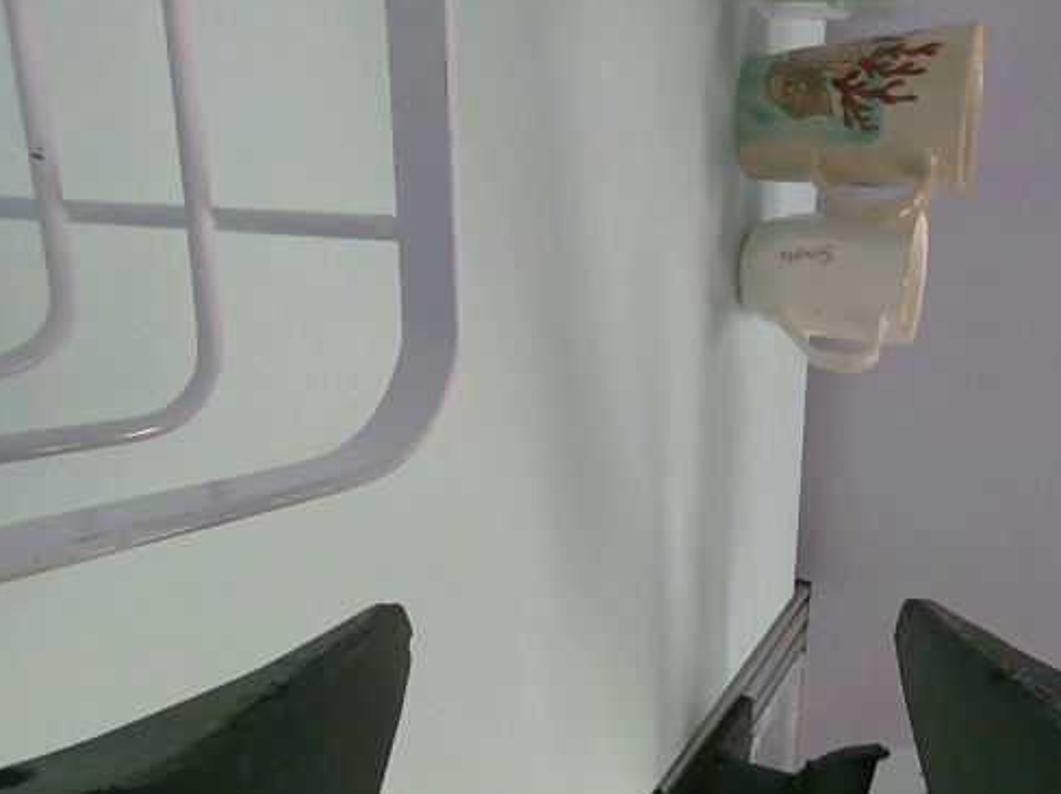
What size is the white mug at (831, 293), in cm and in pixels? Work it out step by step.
Actual span ≈ 12.2 cm
Edges: (740, 293), (923, 293)
Apparent span = 923 - 740 = 183 px
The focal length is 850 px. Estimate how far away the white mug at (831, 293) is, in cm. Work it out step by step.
Distance = focal length · actual span / apparent span = 850 · 12.2 / 183 = 56.7 cm
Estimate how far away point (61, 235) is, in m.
0.171
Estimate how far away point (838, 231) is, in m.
0.528
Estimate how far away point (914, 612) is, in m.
0.141
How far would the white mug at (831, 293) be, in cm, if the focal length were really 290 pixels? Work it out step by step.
Distance = focal length · actual span / apparent span = 290 · 12.2 / 183 = 19.3 cm
